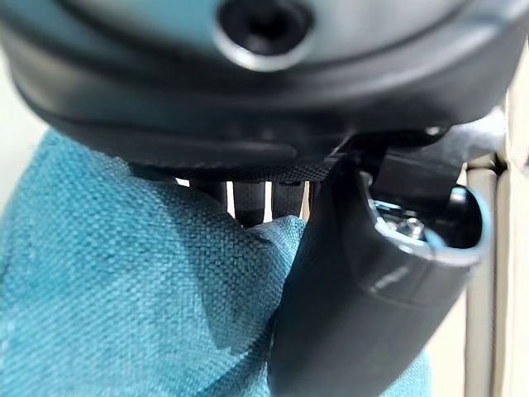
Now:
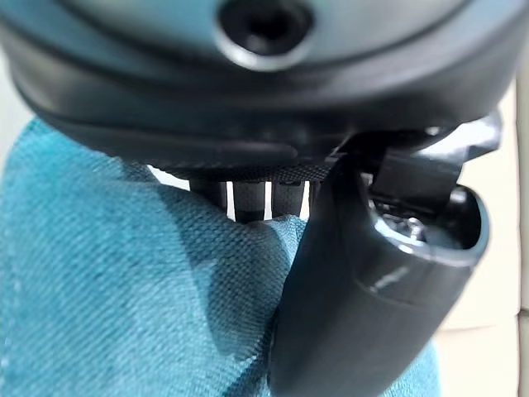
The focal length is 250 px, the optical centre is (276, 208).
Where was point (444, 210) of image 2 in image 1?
on the gripper
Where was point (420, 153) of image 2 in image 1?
moved
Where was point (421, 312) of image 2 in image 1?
on the gripper
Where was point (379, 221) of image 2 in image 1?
on the gripper
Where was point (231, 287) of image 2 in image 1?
moved
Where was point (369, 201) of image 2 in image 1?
on the gripper
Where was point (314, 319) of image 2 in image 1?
on the gripper
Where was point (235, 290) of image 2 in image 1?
moved
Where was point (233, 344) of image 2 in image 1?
moved
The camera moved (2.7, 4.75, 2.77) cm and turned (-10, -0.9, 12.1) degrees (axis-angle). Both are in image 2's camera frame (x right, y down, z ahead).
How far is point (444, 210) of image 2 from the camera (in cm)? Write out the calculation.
Match in image 1: it moves with the camera, so can't triangulate
Estimated depth: about 6.2 cm
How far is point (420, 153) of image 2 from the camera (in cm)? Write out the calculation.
Match in image 1: it moved, so can't triangulate
Estimated depth: about 5.9 cm
